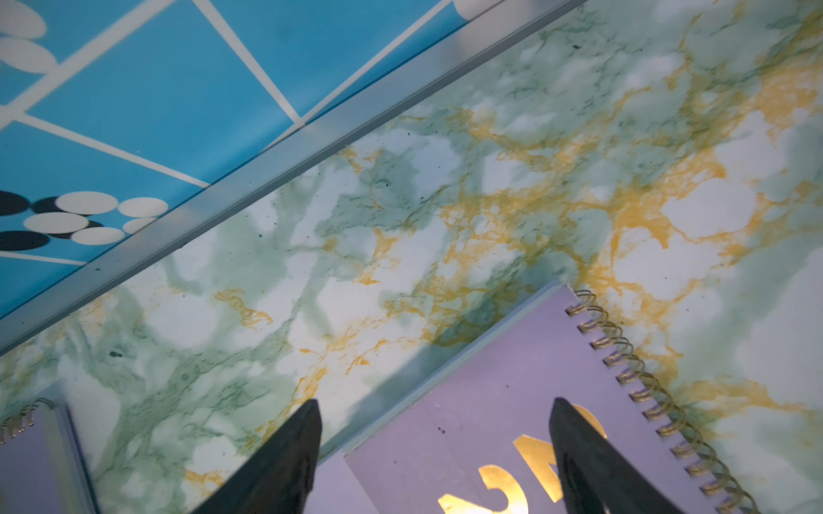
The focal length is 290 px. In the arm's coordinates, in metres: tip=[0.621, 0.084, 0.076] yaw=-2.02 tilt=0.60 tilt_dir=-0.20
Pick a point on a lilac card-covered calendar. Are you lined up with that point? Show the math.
Lilac card-covered calendar: pixel (455, 454)
Going straight down, the gripper lands at: (446, 368)
Gap right in the picture: about 0.004 m
Gap up in the picture: about -0.039 m
Picture right, in the arm's axes = (cos(yaw), sin(yaw)) = (cos(-2.02), sin(-2.02)) = (-0.434, -0.901)
Picture up, in the arm's axes = (-sin(yaw), cos(yaw)) = (0.901, -0.434)
Move = gap right * picture right + gap up * picture up = 0.004 * (-0.434, -0.901) + (-0.039) * (0.901, -0.434) = (-0.037, 0.013) m
New position = tip + move = (0.621, 0.084) + (-0.037, 0.013) = (0.584, 0.097) m
Distance to move = sqrt((-0.037)^2 + 0.013^2) = 0.039 m
Lined up (within 0.02 m)? 0.039 >= 0.02, so no
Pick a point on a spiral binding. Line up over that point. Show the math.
Spiral binding: pixel (710, 464)
Going straight down, the gripper lands at: (446, 368)
Gap right in the picture: about 0.119 m
Gap up in the picture: about -0.035 m
Picture right, in the arm's axes = (cos(yaw), sin(yaw)) = (cos(-2.02), sin(-2.02)) = (-0.434, -0.901)
Picture up, in the arm's axes = (-sin(yaw), cos(yaw)) = (0.901, -0.434)
Move = gap right * picture right + gap up * picture up = 0.119 * (-0.434, -0.901) + (-0.035) * (0.901, -0.434) = (-0.083, -0.092) m
New position = tip + move = (0.621, 0.084) + (-0.083, -0.092) = (0.538, -0.008) m
Distance to move = sqrt((-0.083)^2 + (-0.092)^2) = 0.124 m
Already lined up (within 0.02 m)? 0.124 >= 0.02, so no
